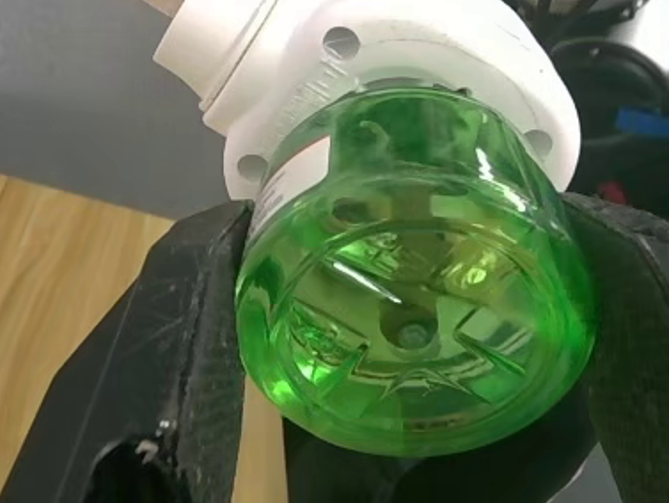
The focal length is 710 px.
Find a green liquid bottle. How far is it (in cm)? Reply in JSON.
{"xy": [416, 317], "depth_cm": 8.6}
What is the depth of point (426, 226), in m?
0.08
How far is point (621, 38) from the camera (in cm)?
32.4
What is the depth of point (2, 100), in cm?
72.7
